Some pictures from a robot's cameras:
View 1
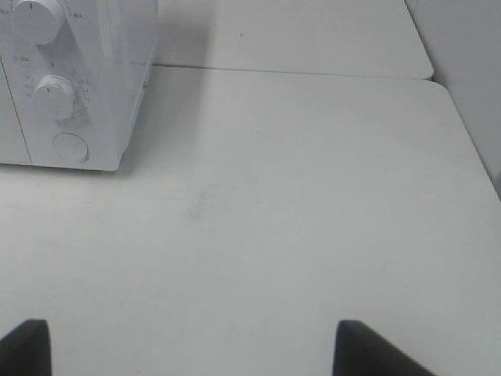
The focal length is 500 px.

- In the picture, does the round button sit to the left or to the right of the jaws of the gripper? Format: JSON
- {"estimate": "left"}
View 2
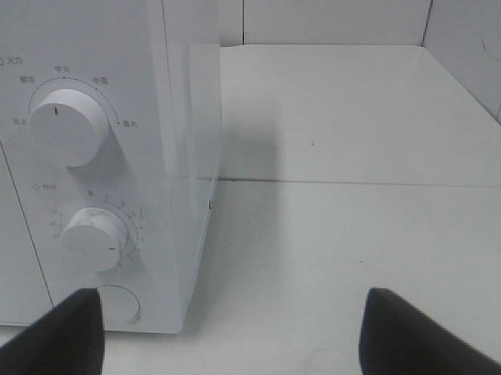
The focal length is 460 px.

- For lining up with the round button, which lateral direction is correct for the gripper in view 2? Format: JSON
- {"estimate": "left"}
